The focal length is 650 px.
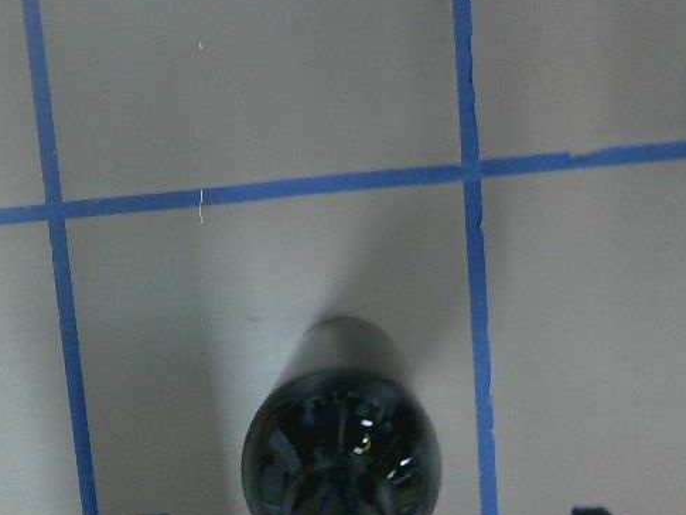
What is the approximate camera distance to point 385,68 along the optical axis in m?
0.368

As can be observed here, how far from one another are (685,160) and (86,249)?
0.342 metres

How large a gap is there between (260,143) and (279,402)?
0.604 ft

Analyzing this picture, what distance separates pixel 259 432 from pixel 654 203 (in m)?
0.263

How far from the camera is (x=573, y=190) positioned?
0.370 metres

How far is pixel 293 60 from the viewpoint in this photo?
36.9cm

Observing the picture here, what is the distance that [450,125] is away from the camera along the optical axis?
0.369m

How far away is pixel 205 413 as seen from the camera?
0.384m

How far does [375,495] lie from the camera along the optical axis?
205mm

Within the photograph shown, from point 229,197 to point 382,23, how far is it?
129 millimetres

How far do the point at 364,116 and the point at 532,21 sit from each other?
0.104 m

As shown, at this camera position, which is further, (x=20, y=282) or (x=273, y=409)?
(x=20, y=282)

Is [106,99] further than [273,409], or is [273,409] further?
[106,99]

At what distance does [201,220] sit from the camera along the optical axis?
0.376 metres

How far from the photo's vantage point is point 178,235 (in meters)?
0.377

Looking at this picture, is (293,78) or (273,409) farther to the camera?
(293,78)

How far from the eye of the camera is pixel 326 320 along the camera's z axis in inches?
14.90

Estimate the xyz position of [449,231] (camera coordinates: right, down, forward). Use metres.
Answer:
(0.060, -0.015, 0.373)

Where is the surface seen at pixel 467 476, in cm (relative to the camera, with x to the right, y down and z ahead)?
(7.3, 12.8, 38.2)

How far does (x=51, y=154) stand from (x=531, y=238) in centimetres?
27.9

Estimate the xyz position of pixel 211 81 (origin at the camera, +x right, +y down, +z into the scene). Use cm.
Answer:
(-7.4, -10.0, 37.1)
